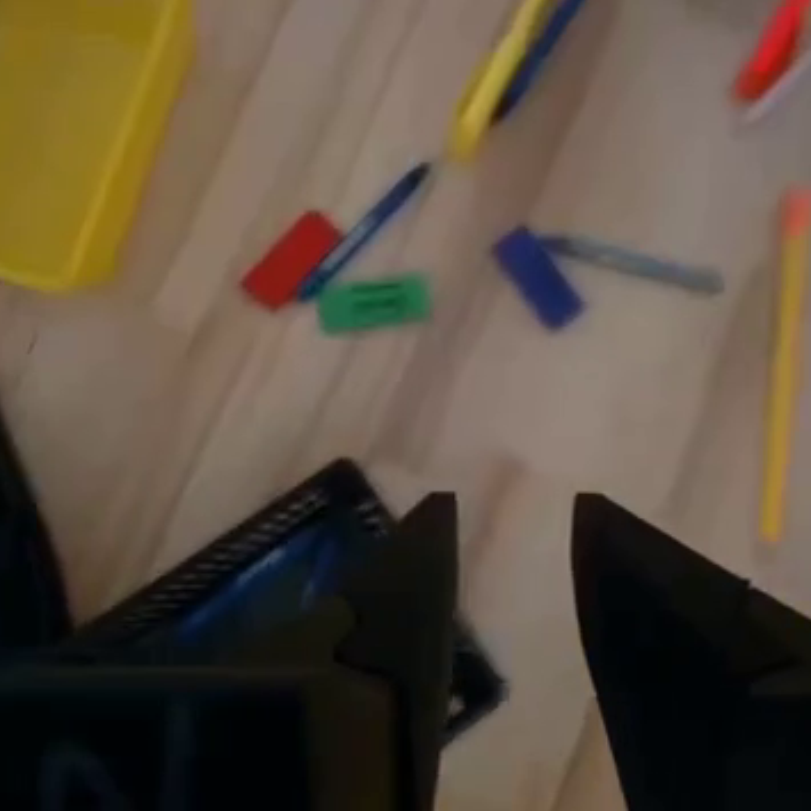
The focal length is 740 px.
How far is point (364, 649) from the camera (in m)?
0.062
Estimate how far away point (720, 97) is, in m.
0.370
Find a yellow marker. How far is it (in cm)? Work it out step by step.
Position in the image: (800, 209)
Edge pixels: (772, 542), (800, 189)
Size in the image = sqrt((800 - 772)**2 + (542 - 189)**2) = 354 px
Actual size ~ 17.5 cm
Depth = focal length * actual size / size in the image = 740 * 17.5 / 354 = 36.6 cm
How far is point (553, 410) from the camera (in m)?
0.348
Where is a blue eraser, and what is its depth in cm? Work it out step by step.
Position in the image: (547, 288)
Edge pixels: (508, 236), (570, 321)
Size in the image = sqrt((570 - 508)**2 + (321 - 236)**2) = 105 px
Actual size ~ 4.9 cm
Depth = focal length * actual size / size in the image = 740 * 4.9 / 105 = 34.5 cm
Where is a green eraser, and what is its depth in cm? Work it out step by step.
Position in the image: (373, 304)
Edge pixels: (321, 312), (427, 296)
Size in the image = sqrt((427 - 321)**2 + (312 - 296)**2) = 107 px
Actual size ~ 4.9 cm
Depth = focal length * actual size / size in the image = 740 * 4.9 / 107 = 33.9 cm
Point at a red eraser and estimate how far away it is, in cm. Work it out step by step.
Position in the image: (272, 282)
Edge pixels: (255, 301), (329, 222)
Size in the image = sqrt((329 - 255)**2 + (301 - 222)**2) = 108 px
Actual size ~ 4.9 cm
Depth = focal length * actual size / size in the image = 740 * 4.9 / 108 = 33.6 cm
